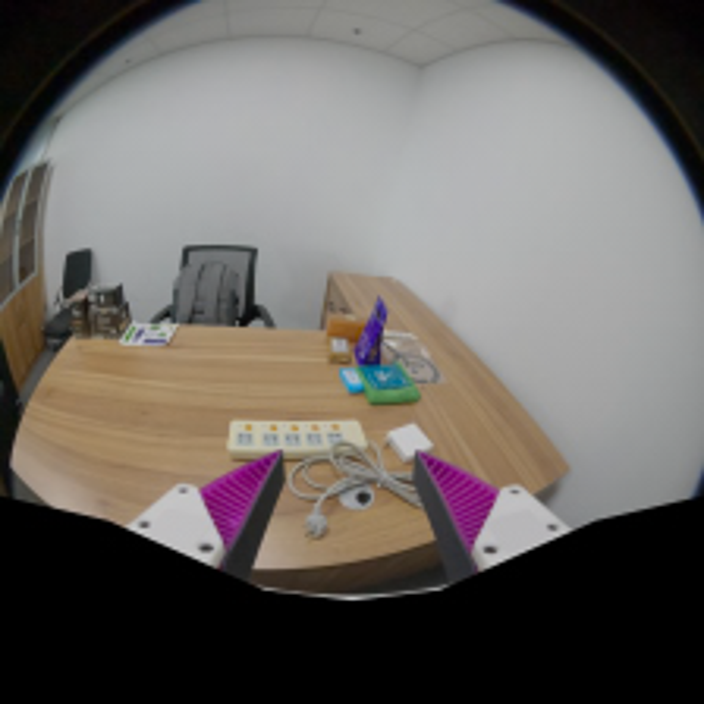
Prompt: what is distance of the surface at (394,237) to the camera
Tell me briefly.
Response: Estimated at 173.4cm.

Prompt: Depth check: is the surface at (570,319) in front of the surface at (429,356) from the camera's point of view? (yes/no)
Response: yes

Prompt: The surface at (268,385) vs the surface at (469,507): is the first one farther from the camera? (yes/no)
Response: yes

